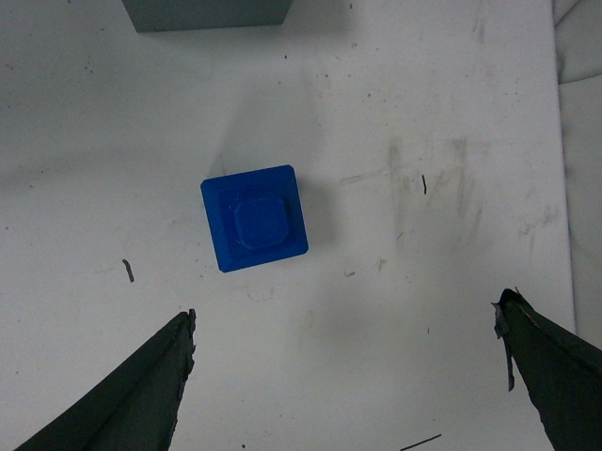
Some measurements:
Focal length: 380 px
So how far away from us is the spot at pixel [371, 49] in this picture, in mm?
Looks like 259 mm.
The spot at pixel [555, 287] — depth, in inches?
The spot at pixel [555, 287] sits about 13 in away.
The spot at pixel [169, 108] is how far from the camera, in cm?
The camera is 23 cm from the spot at pixel [169, 108].
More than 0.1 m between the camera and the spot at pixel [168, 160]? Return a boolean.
true
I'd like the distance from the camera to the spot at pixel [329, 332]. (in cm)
About 27 cm.
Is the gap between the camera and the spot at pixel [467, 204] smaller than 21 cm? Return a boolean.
false
